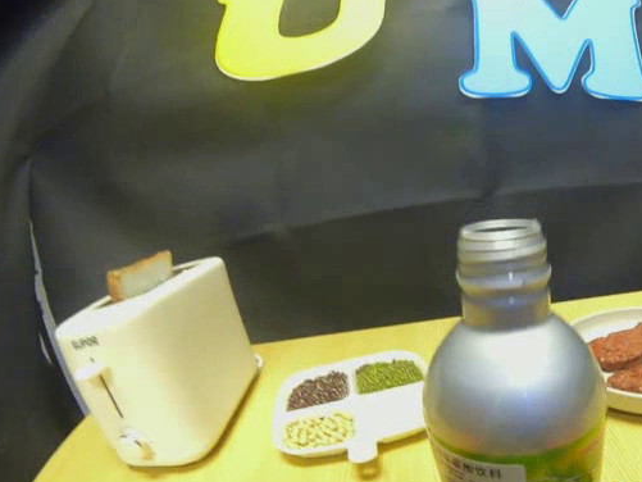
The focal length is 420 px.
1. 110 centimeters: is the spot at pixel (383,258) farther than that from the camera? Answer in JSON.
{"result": false}
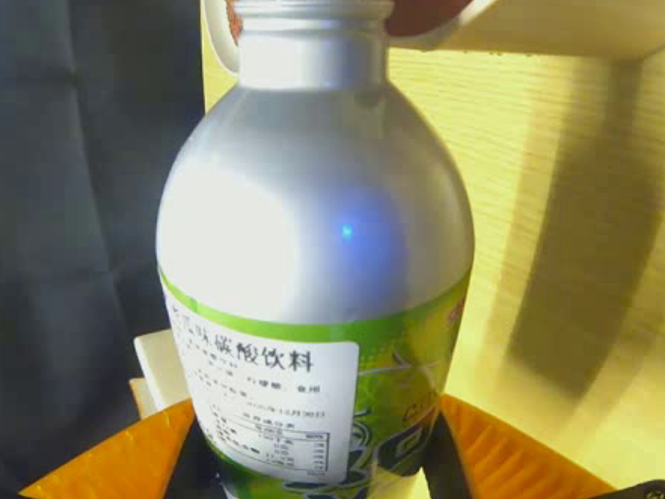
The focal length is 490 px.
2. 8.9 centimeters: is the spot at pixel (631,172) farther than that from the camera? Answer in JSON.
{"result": true}
